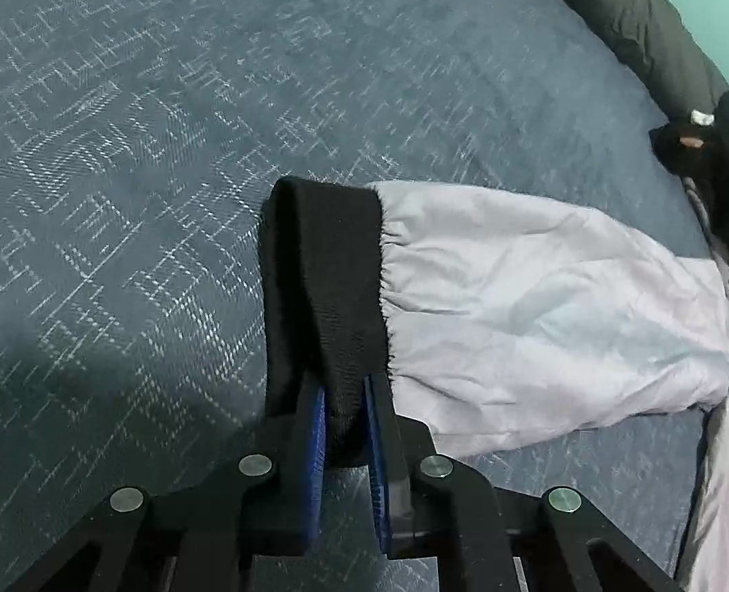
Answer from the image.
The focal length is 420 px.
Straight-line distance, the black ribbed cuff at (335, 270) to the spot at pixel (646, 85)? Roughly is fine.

Approx. 93cm

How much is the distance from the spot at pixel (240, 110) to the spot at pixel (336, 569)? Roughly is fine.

Approx. 19cm

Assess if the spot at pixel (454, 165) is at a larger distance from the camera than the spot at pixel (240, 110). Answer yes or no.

Yes

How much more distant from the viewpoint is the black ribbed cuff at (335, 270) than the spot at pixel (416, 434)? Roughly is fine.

Approx. 5cm

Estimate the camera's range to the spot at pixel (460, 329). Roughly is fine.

Approx. 18cm

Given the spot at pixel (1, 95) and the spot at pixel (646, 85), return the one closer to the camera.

The spot at pixel (1, 95)

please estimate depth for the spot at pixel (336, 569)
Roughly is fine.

Approx. 12cm

